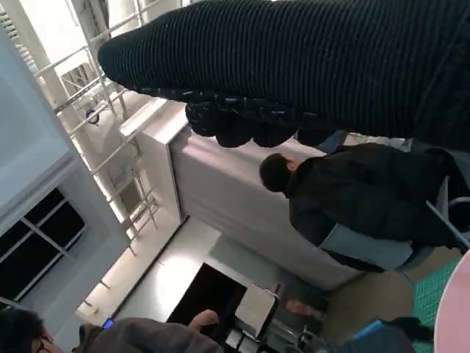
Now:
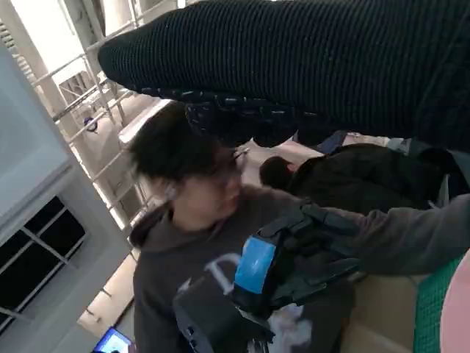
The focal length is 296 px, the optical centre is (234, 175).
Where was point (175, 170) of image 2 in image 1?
moved
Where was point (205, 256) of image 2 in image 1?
moved
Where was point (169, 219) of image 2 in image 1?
moved
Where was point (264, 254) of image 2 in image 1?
moved
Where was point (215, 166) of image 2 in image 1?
moved
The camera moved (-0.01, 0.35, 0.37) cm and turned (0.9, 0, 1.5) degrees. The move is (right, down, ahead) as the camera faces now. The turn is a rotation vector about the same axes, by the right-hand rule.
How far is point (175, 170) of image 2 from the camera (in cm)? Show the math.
In image 1: it moved, so can't triangulate
Depth ≈ 40.0 cm
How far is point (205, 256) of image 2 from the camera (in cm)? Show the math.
In image 1: it moved, so can't triangulate
Depth ≈ 47.3 cm
